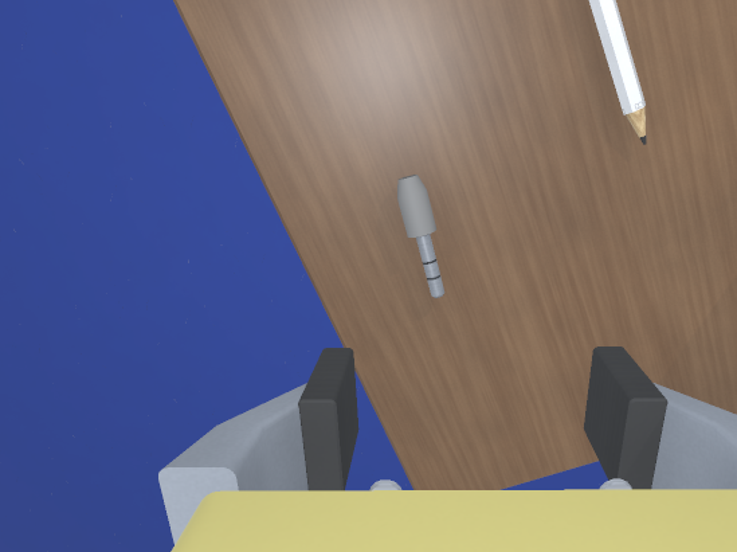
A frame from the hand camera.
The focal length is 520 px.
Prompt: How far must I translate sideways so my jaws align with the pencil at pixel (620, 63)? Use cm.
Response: Right: 6.3 cm.

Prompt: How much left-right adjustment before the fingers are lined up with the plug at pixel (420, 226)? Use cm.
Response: Left: 1.5 cm.

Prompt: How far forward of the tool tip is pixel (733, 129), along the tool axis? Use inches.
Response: 4.5 in.

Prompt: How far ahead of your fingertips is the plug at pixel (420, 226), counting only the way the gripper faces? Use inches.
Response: 4.1 in.

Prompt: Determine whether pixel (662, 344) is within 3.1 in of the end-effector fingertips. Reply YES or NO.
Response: NO.

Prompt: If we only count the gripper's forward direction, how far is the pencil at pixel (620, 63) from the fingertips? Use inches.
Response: 4.2 in.

